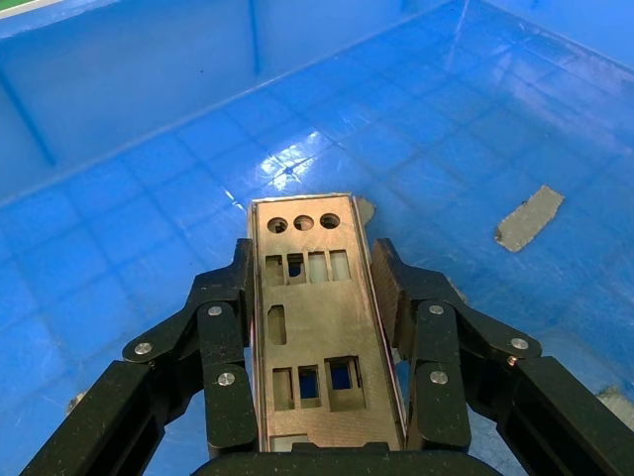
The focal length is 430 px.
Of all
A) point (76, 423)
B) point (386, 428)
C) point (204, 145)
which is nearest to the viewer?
point (76, 423)

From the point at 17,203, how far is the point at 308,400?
170mm

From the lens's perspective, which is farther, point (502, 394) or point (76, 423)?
point (502, 394)

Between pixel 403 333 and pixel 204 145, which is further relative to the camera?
pixel 204 145

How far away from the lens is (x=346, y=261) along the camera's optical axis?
0.17 metres

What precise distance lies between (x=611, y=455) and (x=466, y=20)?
30.1 cm

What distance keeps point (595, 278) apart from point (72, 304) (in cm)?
21.6

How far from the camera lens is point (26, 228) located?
0.19m

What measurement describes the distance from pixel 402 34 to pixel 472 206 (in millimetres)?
152

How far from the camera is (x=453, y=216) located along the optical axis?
20.3 cm

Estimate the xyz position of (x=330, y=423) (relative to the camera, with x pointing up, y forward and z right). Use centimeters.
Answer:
(-5.7, 13.1, 0.4)

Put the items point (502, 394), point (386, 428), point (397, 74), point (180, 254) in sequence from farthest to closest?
1. point (397, 74)
2. point (180, 254)
3. point (386, 428)
4. point (502, 394)

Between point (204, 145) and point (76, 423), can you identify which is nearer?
point (76, 423)

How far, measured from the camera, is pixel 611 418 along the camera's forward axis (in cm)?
8.5

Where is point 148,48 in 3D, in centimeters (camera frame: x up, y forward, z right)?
(9.0, 19.9, -8.0)

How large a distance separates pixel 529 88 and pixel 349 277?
18.0cm

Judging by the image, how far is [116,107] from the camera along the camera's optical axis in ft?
0.68

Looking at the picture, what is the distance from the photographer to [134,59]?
19.8 centimetres

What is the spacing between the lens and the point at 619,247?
195mm

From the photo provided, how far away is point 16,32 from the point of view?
0.16 meters

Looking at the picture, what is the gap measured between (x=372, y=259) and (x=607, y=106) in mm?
186

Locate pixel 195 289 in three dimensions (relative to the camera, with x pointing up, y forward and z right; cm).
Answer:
(-1.6, 13.0, -3.7)

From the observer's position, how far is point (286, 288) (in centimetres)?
16.1
